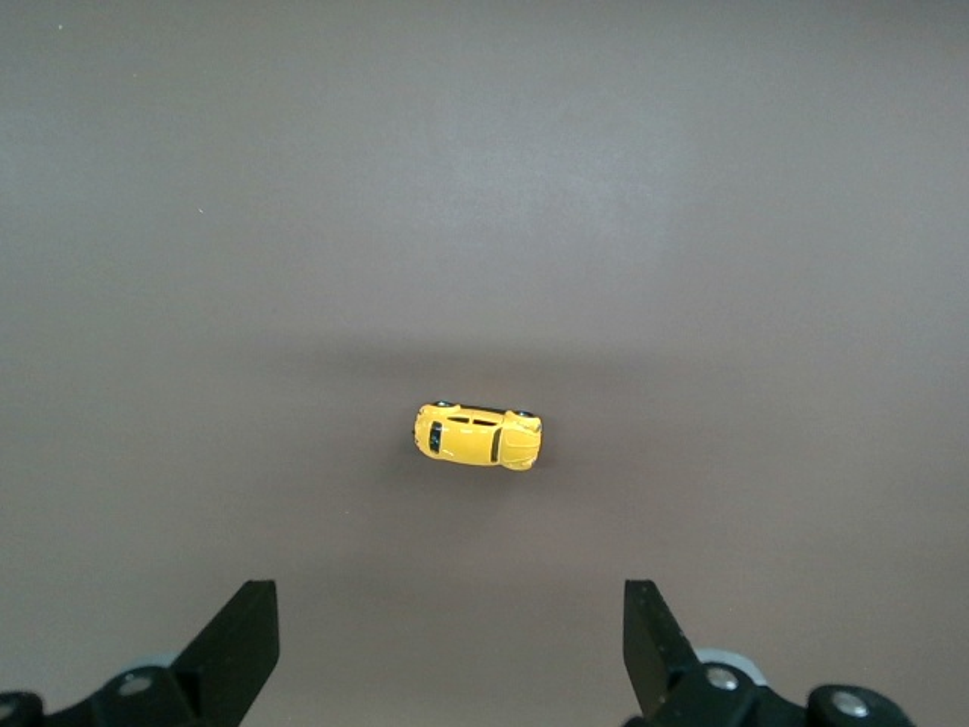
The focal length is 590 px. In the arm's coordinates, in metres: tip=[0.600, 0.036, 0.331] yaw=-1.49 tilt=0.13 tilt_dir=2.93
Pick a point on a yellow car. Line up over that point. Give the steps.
Yellow car: at (451, 432)
Going straight down, the gripper lands at: (492, 358)
Offset right in the picture ≈ -0.032 m
Offset up in the picture ≈ -0.054 m
Picture right, in the arm's axes = (cos(yaw), sin(yaw)) = (cos(-1.49), sin(-1.49)) = (0.081, -0.997)
Picture up, in the arm's axes = (-sin(yaw), cos(yaw)) = (0.997, 0.081)
Move = offset right × picture right + offset up × picture up = -0.032 × (0.081, -0.997) + (-0.054) × (0.997, 0.081) = (-0.056, 0.028) m
New position = tip + move = (0.600, 0.036) + (-0.056, 0.028) = (0.544, 0.064) m
Distance to move = √((-0.056)² + 0.028²) = 0.063 m
Lined up to begin with (within 0.02 m)? 0.063 ≥ 0.02, so no
